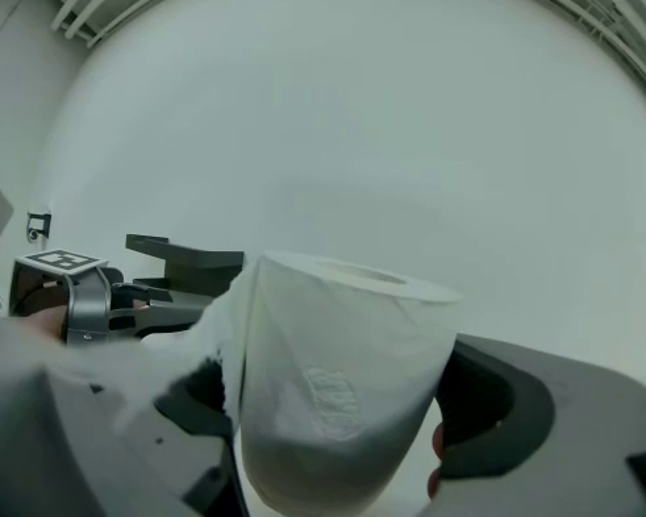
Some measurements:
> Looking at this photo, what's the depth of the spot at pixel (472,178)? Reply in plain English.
I'd say 0.222 meters.
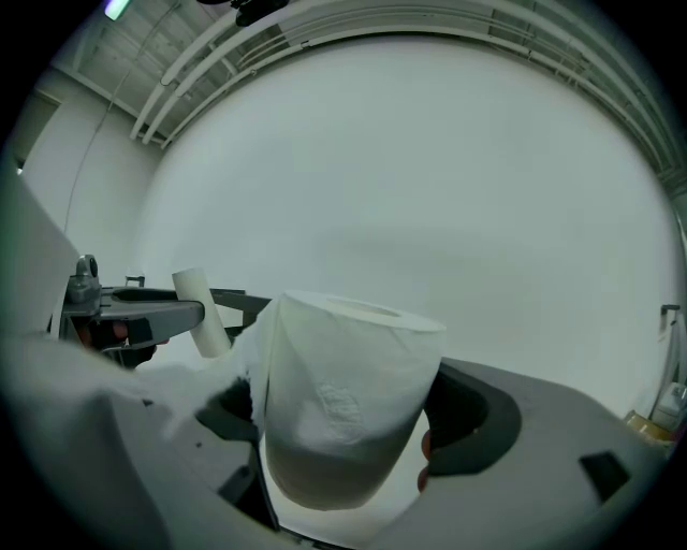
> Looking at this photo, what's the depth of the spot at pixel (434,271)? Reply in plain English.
I'd say 0.204 meters.
